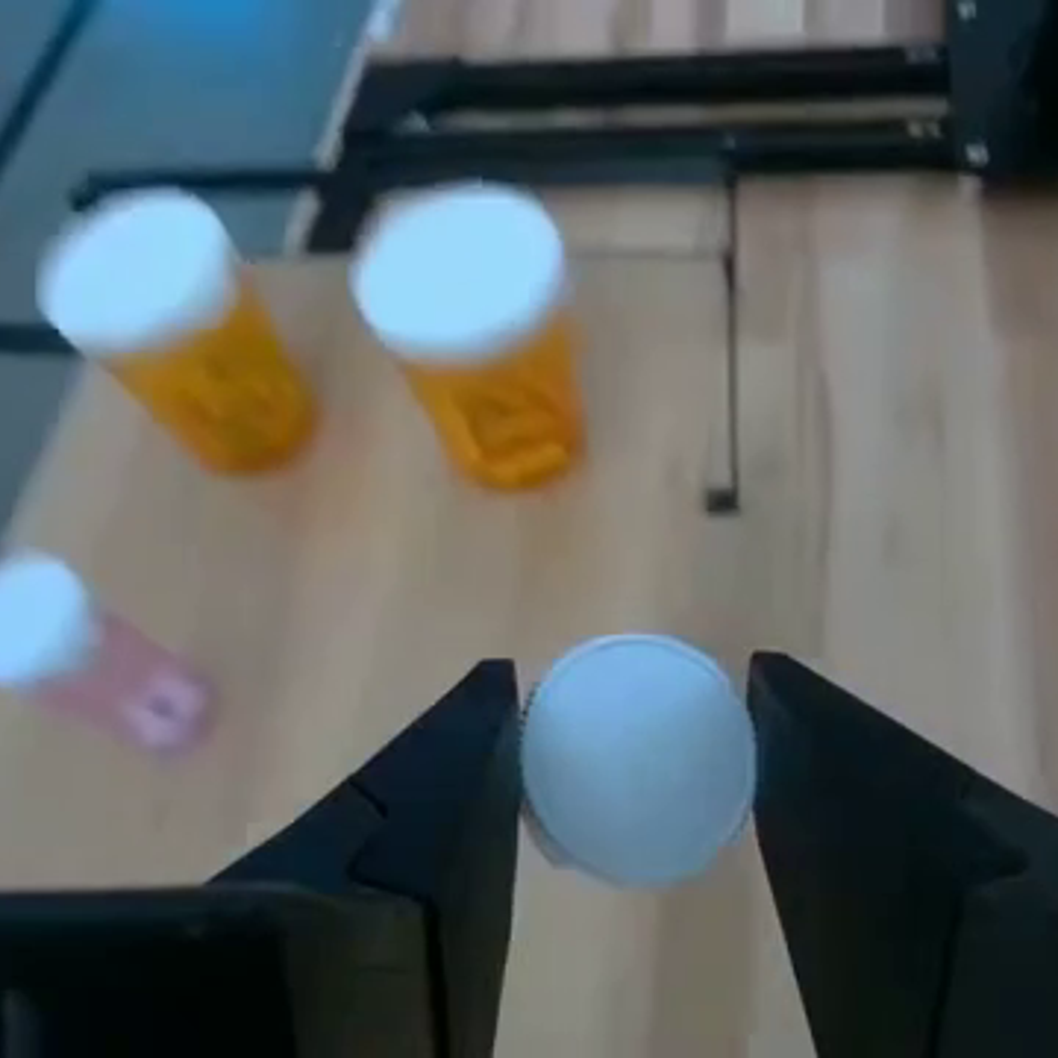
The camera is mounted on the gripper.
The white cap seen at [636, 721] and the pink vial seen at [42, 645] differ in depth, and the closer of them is the white cap.
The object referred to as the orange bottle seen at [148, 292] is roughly 7.8 cm long.
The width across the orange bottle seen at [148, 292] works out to 4.1 cm.
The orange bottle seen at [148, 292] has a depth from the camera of 21.5 cm.
